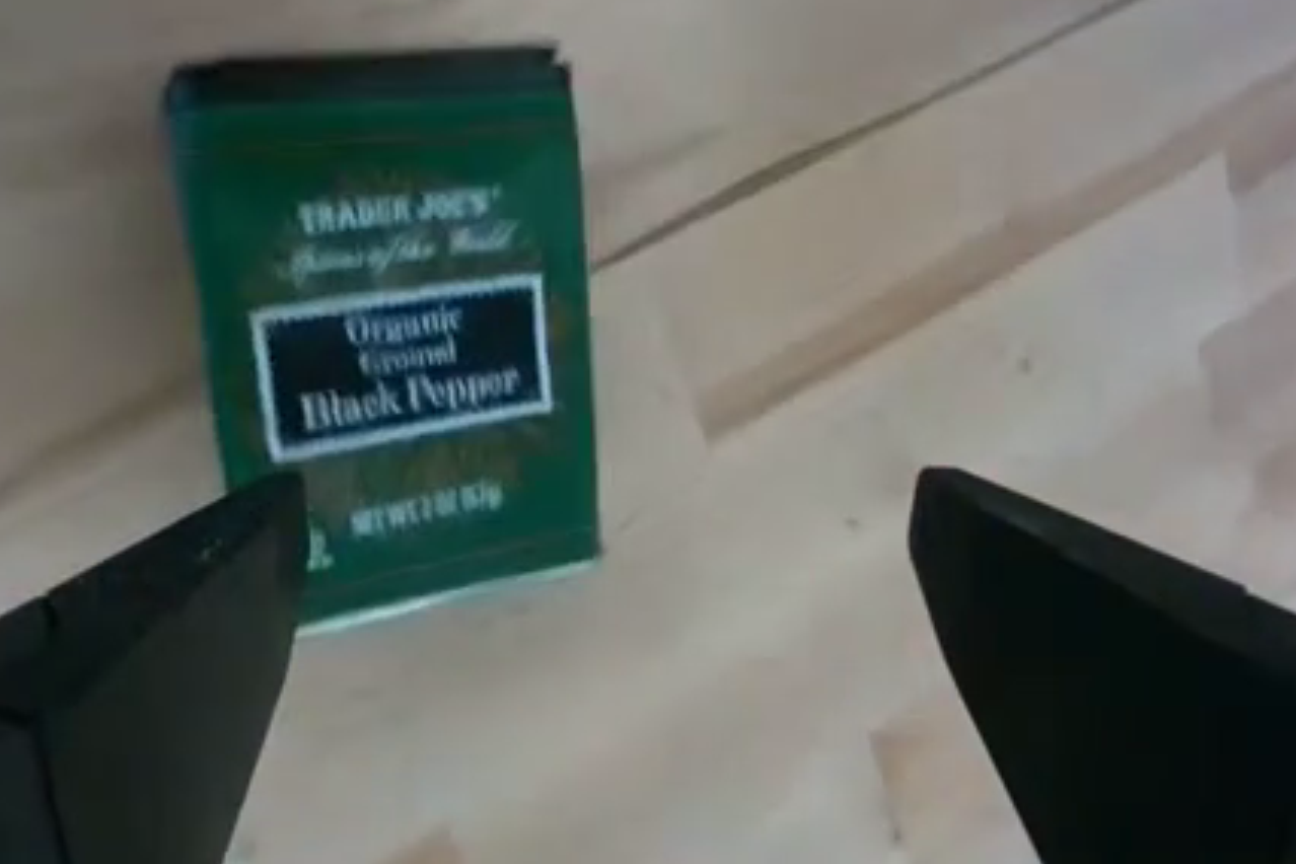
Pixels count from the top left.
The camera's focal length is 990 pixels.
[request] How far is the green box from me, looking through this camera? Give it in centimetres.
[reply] The green box sits 13.5 centimeters from the camera.
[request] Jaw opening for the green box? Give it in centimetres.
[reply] A grasp on the green box requires a jaw opening of about 5.5 centimeters.
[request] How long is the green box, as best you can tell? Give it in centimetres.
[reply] The span of the green box along its longest direction is 7.9 centimeters.
